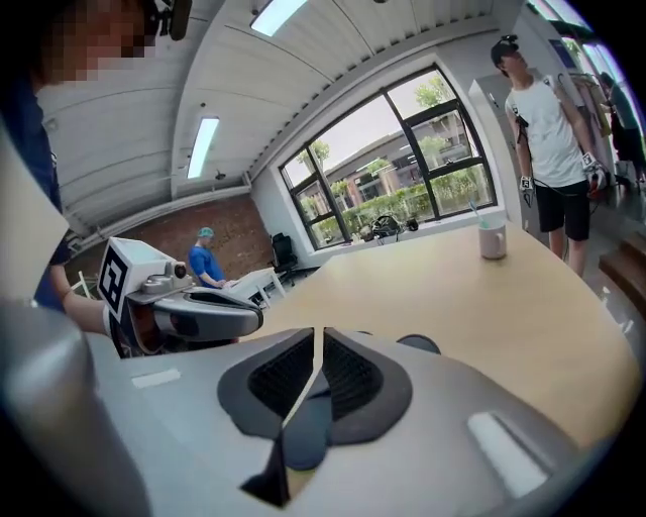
the surface at (414, 241) z distance from camera ... 2.2 feet
further back: the surface at (300, 187) or the surface at (382, 174) ... The surface at (300, 187)
depth to the surface at (188, 272) ... 7.9 feet
far object the surface at (274, 231) vs the surface at (188, 181) ... The surface at (274, 231)
the surface at (414, 241) distance from the surface at (188, 272) ... 11.7 feet
the surface at (274, 231) → the surface at (277, 308) length ... 11.1 feet
the surface at (277, 308) depth from viewpoint ... 2.1 feet
direct distance the surface at (382, 174)–the surface at (300, 187) ... 5.5 feet
